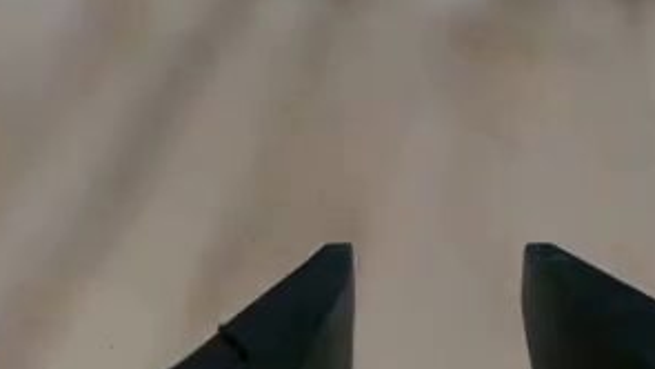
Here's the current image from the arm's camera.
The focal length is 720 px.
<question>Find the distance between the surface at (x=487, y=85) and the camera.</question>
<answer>About 38.6cm.</answer>
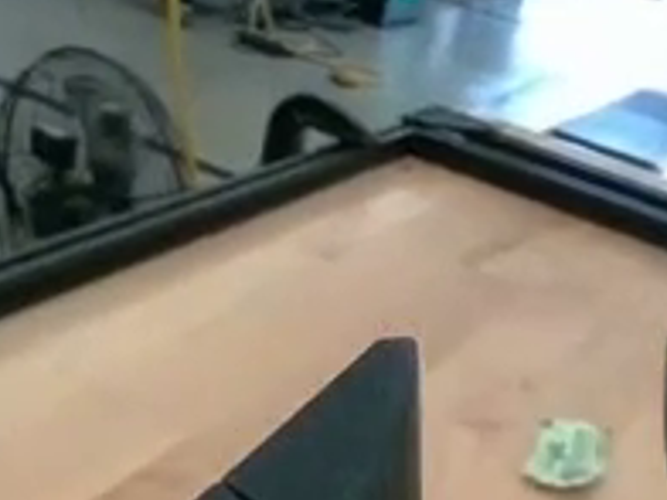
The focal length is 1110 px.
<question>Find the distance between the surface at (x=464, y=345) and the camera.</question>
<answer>About 56.3cm.</answer>
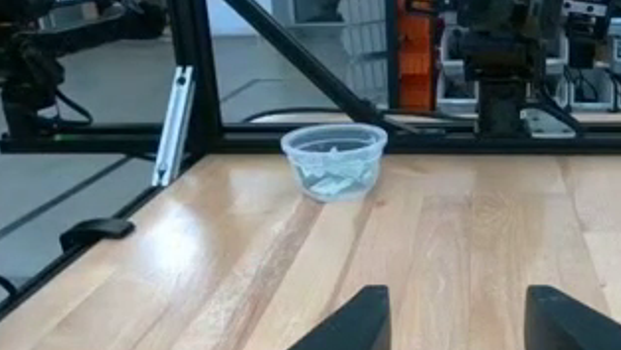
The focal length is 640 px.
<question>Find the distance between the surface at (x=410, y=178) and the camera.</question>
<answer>About 67.3cm.</answer>
